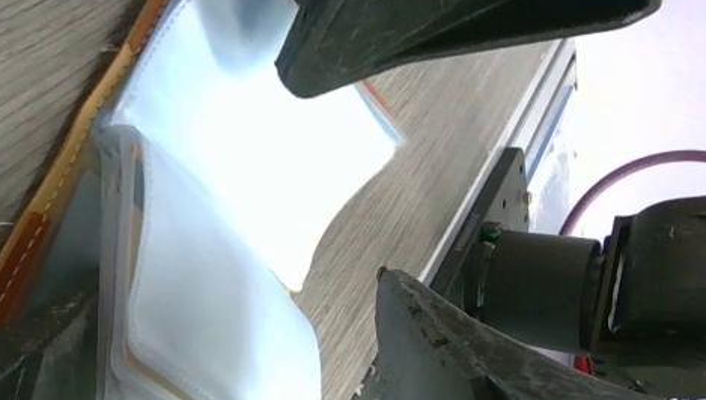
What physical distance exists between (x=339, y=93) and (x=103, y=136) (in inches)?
3.12

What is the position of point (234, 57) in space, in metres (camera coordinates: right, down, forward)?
(-0.031, -0.037, 0.168)

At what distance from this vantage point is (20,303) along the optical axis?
0.127 meters

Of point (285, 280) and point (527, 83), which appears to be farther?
point (527, 83)

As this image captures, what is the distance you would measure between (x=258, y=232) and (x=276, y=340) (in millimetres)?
35

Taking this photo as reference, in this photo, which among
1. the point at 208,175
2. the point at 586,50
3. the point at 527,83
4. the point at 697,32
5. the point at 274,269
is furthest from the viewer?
the point at 586,50

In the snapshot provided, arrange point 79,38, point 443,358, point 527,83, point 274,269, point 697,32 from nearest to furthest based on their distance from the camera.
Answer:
point 443,358
point 79,38
point 274,269
point 527,83
point 697,32

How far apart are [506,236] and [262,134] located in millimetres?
228

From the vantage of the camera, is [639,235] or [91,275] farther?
[639,235]

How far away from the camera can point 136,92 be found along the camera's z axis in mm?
147

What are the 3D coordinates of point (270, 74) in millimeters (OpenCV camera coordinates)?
(-23, -34, 176)

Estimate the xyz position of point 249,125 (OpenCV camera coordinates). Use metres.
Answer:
(-0.028, -0.020, 0.174)

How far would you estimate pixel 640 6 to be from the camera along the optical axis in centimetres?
13.4

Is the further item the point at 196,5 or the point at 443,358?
the point at 196,5

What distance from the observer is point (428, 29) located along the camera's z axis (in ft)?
0.487

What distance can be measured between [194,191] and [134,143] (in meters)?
0.020

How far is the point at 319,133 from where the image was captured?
0.638 ft

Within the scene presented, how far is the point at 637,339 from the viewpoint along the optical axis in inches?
12.34

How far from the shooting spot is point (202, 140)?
16.1 cm

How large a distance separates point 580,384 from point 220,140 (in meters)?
0.110

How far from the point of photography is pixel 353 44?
0.146m

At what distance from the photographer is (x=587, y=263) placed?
34.7cm

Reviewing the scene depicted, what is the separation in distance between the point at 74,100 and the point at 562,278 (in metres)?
0.272
